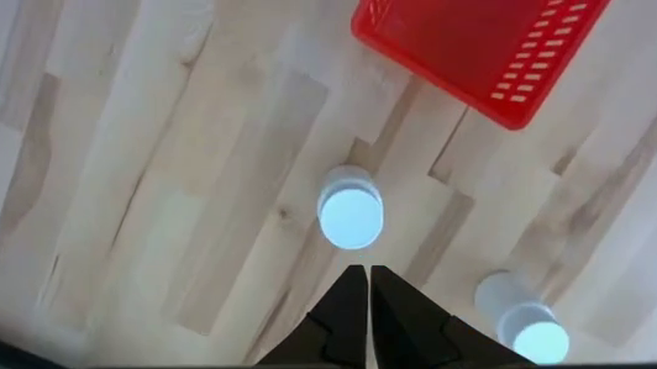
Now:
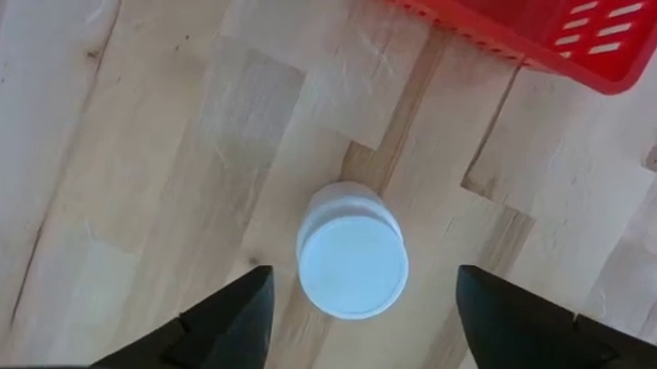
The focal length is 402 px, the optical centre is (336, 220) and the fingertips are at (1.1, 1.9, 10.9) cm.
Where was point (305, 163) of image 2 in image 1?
[324, 150]
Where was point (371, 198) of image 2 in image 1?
[365, 178]
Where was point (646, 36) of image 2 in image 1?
[535, 99]
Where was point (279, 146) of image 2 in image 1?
[308, 137]
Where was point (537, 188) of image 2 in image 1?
[478, 180]
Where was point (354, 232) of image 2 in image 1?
[354, 199]
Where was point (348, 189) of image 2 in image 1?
[352, 170]
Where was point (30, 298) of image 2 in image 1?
[127, 226]
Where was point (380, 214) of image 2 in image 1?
[370, 189]
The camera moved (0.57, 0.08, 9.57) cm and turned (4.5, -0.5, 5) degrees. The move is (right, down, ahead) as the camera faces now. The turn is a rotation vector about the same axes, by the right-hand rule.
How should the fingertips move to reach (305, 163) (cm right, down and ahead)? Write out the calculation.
In image 1: (324, 150)
Lens distortion: small
With the camera's turn undone = (324, 150) rotated by (-4.5, 0.5, -5) degrees = (323, 183)
Disparity in y = 183 − 163 = 20 px
Pixels from centre = 183 − 220 = -37 px
Depth = (focal length × move down − pixels from centre × move ahead) ÷ disparity = (402 × 0.08 − (-37) × 9.57) ÷ 20 = (32.16 − (-354.09)) ÷ 20 = 386.25 ÷ 20 = 19.3 cm
Right of the camera = (x − centre x) × depth ÷ focal length = (305 − 336) × 19.3 ÷ 402 = -1.5 cm
Down from the camera = (y − centre y) × depth ÷ focal length = (163 − 220) × 19.3 ÷ 402 = -2.7 cm
From the fingertips = (right, down, depth) − fingertips = (-1.5, -2.7, 19.3) − (1.1, 1.9, 10.9) = (-2.6, -4.6, 8.4) cm
Between the fingers? no
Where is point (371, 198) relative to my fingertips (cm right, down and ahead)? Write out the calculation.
In image 1: (365, 178)
Lens distortion: small
With the camera's turn undone = (365, 178) rotated by (-4.5, 0.5, -5) degrees = (366, 207)
Disparity in y = 207 − 198 = 9 px, too small to triangulate
Estimated depth ≈ 16.1 cm
Right of the camera = (x − centre x) × depth ÷ focal length = (371 − 336) × 16.1 ÷ 402 = 1.4 cm
Down from the camera = (y − centre y) × depth ÷ focal length = (198 − 220) × 16.1 ÷ 402 = -0.9 cm
From the fingertips = (right, down, depth) − fingertips = (1.4, -0.9, 16.1) − (1.1, 1.9, 10.9) = (0.3, -2.8, 5.2) cm
Between the fingers? no
